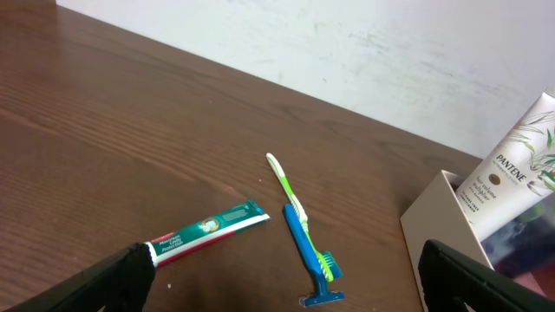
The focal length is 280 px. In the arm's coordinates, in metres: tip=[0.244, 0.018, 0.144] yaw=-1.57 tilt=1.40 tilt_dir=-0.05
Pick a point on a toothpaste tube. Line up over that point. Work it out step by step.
Toothpaste tube: pixel (182, 242)
Going straight down, the gripper lands: below the picture
Gap right in the picture ≈ -0.042 m
Gap up in the picture ≈ 0.091 m
Picture right, in the arm's axes = (cos(yaw), sin(yaw)) = (cos(-1.57), sin(-1.57)) = (0.001, -1.000)
Picture up, in the arm's axes = (-sin(yaw), cos(yaw)) = (1.000, 0.001)
Move = gap right × picture right + gap up × picture up = -0.042 × (0.001, -1.000) + 0.091 × (1.000, 0.001) = (0.091, 0.042) m
Target = tip + move = (0.244, 0.018) + (0.091, 0.042) = (0.335, 0.060) m
Distance to move = √(0.091² + 0.042²) = 0.100 m
Already lined up (within 0.02 m)? 0.100 ≥ 0.02, so no
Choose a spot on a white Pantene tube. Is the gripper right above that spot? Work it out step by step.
White Pantene tube: pixel (512, 180)
Going straight down, the gripper lands: below the picture
Gap right in the picture ≈ 0.222 m
Gap up in the picture ≈ 0.133 m
Picture right, in the arm's axes = (cos(yaw), sin(yaw)) = (cos(-1.57), sin(-1.57)) = (0.001, -1.000)
Picture up, in the arm's axes = (-sin(yaw), cos(yaw)) = (1.000, 0.001)
Move = gap right × picture right + gap up × picture up = 0.222 × (0.001, -1.000) + 0.133 × (1.000, 0.001) = (0.133, -0.222) m
Target = tip + move = (0.244, 0.018) + (0.133, -0.222) = (0.377, -0.204) m
Distance to move = √(0.133² + (-0.222)²) = 0.259 m
Lined up (within 0.02 m)? 0.259 ≥ 0.02, so no
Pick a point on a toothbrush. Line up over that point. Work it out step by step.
Toothbrush: pixel (328, 264)
Going straight down, the gripper lands: below the picture
Gap right in the picture ≈ 0.096 m
Gap up in the picture ≈ 0.102 m
Picture right, in the arm's axes = (cos(yaw), sin(yaw)) = (cos(-1.57), sin(-1.57)) = (0.001, -1.000)
Picture up, in the arm's axes = (-sin(yaw), cos(yaw)) = (1.000, 0.001)
Move = gap right × picture right + gap up × picture up = 0.096 × (0.001, -1.000) + 0.102 × (1.000, 0.001) = (0.102, -0.096) m
Target = tip + move = (0.244, 0.018) + (0.102, -0.096) = (0.346, -0.078) m
Distance to move = √(0.102² + (-0.096)²) = 0.140 m
Already lined up (within 0.02 m)? 0.140 ≥ 0.02, so no
